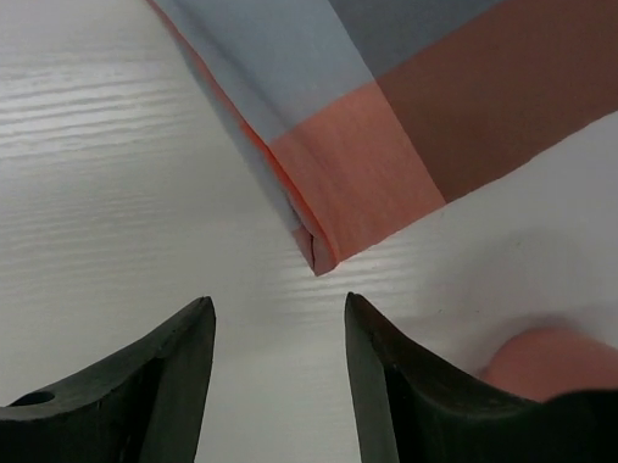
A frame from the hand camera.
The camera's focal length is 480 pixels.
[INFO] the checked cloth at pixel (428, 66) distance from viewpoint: 19.7cm
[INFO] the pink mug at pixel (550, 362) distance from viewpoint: 21.3cm
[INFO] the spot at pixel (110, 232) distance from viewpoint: 20.5cm
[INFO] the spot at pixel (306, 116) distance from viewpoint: 19.9cm
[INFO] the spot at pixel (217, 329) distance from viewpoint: 22.5cm
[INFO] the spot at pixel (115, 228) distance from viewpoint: 20.5cm
